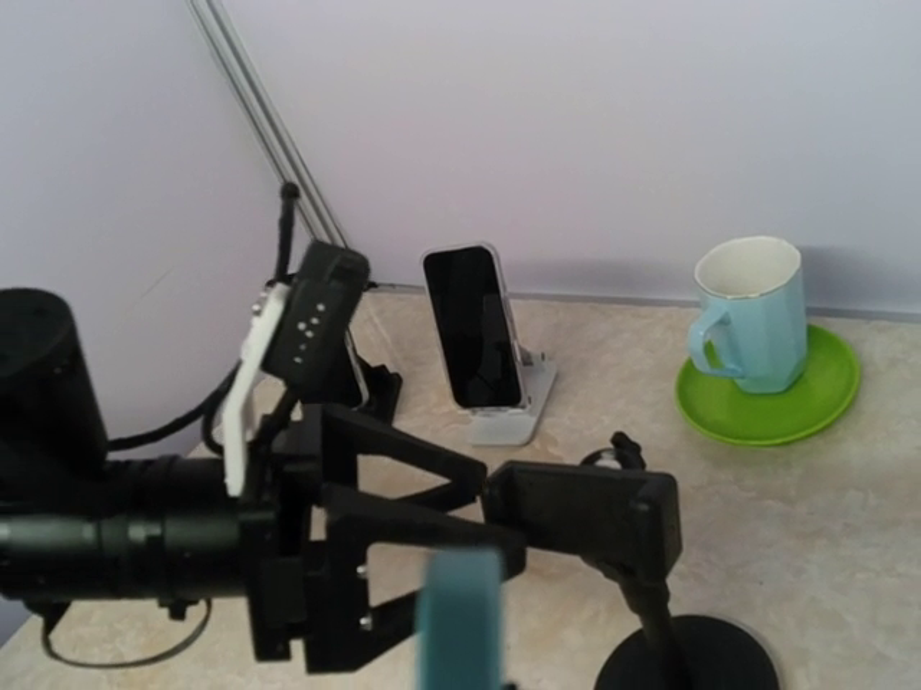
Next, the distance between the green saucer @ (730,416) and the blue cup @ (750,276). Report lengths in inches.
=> Approx. 4.5 in.
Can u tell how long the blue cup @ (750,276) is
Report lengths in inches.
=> Approx. 4.9 in.
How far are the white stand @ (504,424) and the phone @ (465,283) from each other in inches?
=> Approx. 5.5 in.
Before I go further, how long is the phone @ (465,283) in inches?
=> Approx. 5.7 in.
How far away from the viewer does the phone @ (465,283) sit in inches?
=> Approx. 24.6 in.
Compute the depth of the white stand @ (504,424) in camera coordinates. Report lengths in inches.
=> Approx. 26.6 in.
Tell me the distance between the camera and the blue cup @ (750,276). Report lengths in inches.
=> Approx. 22.5 in.
